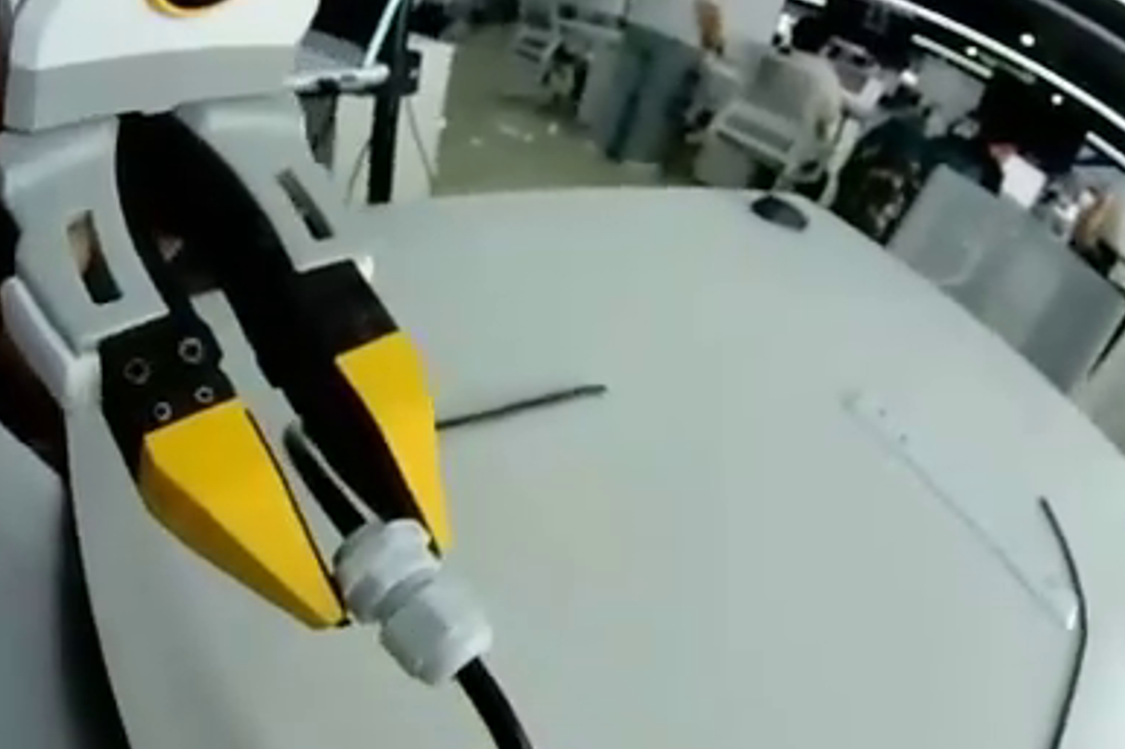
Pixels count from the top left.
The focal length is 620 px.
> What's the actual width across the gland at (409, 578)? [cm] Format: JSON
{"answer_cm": 1.7}
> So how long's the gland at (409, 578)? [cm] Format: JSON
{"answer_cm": 3.3}
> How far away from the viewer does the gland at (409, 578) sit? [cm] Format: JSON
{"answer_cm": 11.4}
